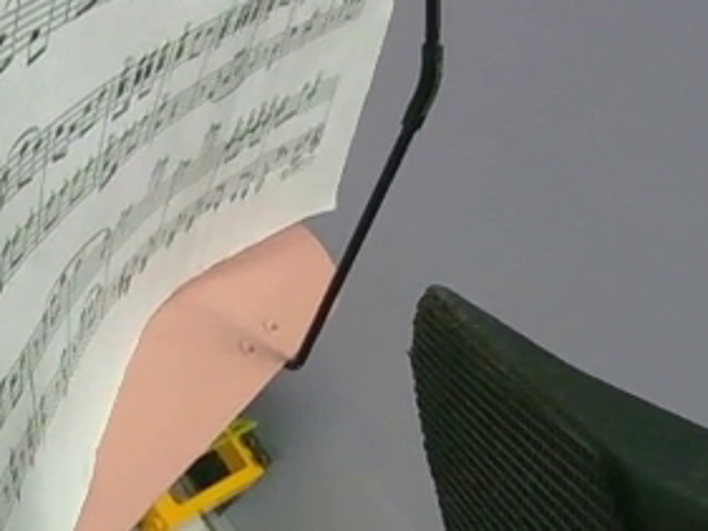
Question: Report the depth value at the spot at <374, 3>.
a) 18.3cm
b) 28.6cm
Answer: b)

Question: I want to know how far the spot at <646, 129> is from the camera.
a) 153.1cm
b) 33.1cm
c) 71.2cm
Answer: c)

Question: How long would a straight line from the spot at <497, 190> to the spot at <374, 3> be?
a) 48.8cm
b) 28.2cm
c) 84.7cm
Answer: a)

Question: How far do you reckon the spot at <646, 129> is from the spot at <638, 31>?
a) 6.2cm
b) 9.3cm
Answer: a)

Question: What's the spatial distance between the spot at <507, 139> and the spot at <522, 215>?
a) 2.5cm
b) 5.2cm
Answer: b)

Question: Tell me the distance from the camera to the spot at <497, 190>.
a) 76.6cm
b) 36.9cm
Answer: a)

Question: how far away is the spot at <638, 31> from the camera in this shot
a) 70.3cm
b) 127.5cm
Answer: a)

